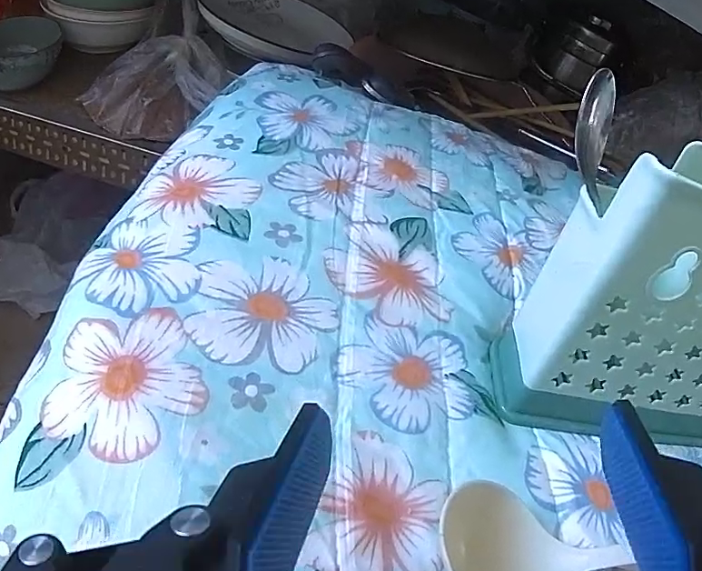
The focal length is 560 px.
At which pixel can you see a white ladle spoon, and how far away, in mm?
(511,553), 188 mm

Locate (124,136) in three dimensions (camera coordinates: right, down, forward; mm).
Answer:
(-230, -142, 509)

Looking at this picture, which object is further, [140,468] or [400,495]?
[400,495]

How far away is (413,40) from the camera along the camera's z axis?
1.891 feet

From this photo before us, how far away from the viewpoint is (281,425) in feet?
0.683

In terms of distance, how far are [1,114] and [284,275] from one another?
458 millimetres

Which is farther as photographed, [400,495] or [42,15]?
[42,15]

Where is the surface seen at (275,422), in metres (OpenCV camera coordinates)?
(-0.030, 0.052, 0.208)

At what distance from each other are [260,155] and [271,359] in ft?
0.478

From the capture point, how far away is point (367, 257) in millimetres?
288

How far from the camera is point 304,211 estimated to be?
298 mm

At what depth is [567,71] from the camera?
29.65 inches

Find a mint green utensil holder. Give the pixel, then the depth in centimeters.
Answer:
[700, 296], 19.9 centimeters

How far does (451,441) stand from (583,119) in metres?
0.147

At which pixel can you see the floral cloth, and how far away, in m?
(302, 279), 0.264 m

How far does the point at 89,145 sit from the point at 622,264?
510 mm

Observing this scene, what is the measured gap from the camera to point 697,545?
0.062 meters

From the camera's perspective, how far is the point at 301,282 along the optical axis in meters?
0.262

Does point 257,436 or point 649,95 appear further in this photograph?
point 649,95

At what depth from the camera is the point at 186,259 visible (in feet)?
0.821
